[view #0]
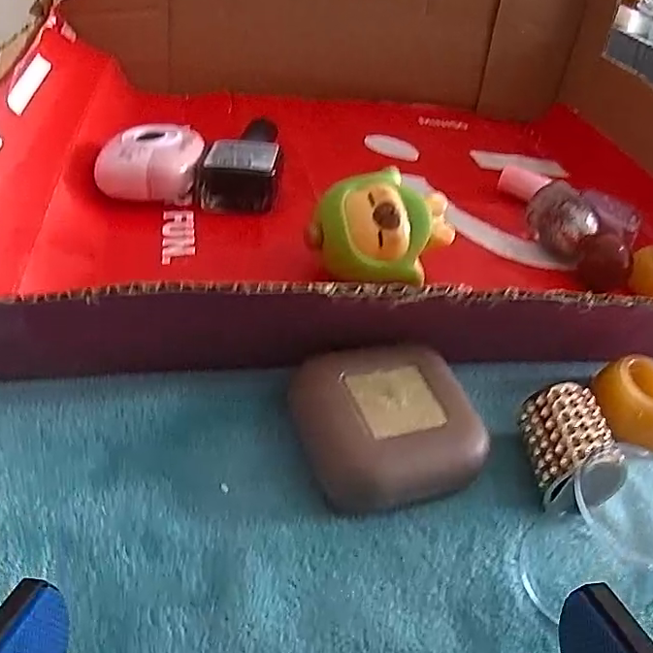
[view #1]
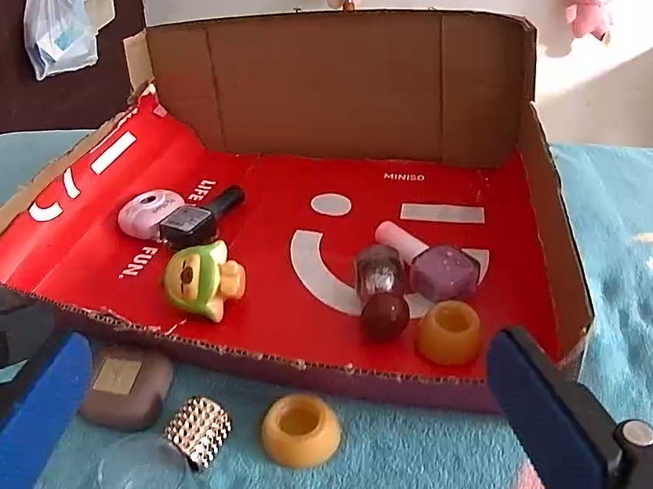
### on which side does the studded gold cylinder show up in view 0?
right

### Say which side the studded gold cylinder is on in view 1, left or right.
left

